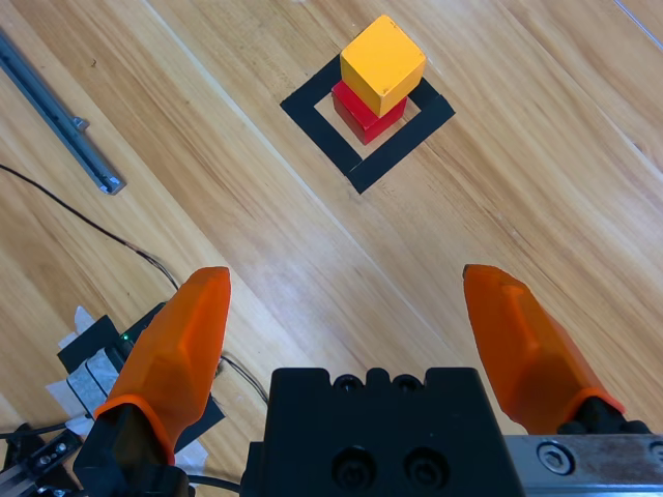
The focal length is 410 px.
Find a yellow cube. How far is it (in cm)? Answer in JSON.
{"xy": [383, 64], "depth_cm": 25.5}
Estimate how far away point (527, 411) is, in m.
0.11
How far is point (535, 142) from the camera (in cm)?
32.4
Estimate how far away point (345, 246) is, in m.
0.33
